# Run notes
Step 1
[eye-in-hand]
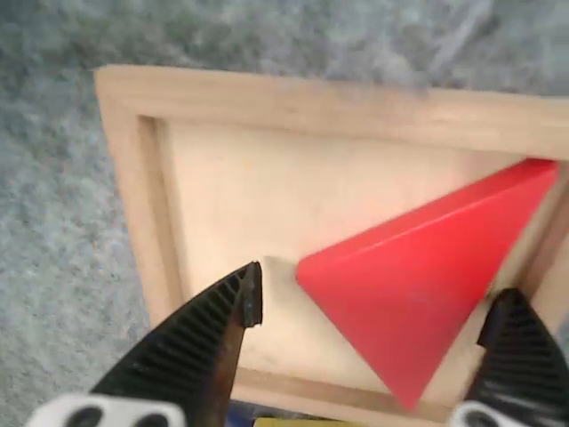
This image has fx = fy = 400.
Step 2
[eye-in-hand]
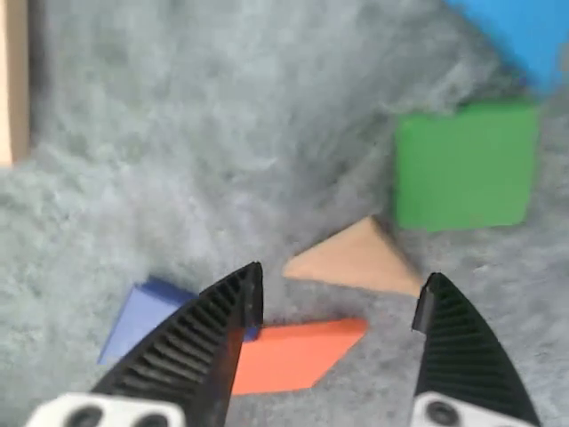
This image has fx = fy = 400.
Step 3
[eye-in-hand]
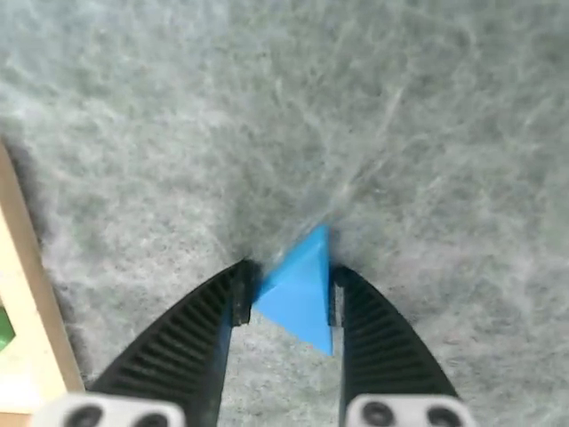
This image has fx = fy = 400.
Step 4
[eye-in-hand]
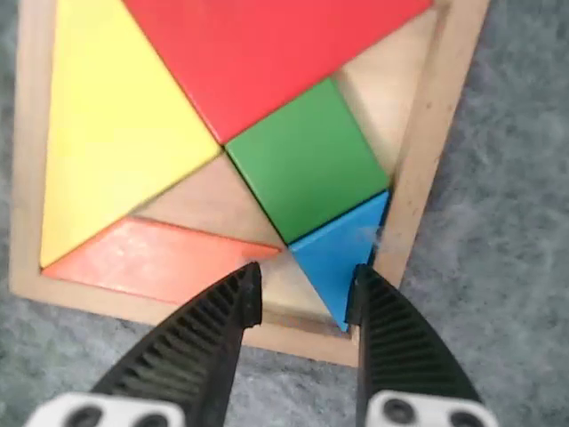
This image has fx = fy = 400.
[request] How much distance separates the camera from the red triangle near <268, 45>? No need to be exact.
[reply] 12 centimetres.
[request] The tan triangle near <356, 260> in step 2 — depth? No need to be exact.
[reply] 13 centimetres.
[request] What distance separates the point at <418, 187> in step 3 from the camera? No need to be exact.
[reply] 11 centimetres.
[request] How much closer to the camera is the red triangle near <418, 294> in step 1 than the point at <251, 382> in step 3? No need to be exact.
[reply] 3 centimetres.
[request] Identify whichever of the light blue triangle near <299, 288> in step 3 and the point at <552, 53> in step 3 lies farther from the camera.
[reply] The light blue triangle near <299, 288> in step 3.
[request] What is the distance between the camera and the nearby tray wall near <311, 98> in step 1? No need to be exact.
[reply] 10 centimetres.
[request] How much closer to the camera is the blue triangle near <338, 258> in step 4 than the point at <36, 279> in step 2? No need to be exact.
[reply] 2 centimetres.
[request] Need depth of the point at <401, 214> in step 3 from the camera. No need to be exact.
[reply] 11 centimetres.
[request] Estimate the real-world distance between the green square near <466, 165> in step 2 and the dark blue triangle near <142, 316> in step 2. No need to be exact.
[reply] 12 centimetres.
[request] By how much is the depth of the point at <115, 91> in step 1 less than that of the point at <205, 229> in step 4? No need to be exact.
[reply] 3 centimetres.
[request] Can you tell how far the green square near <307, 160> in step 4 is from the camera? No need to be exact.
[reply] 13 centimetres.
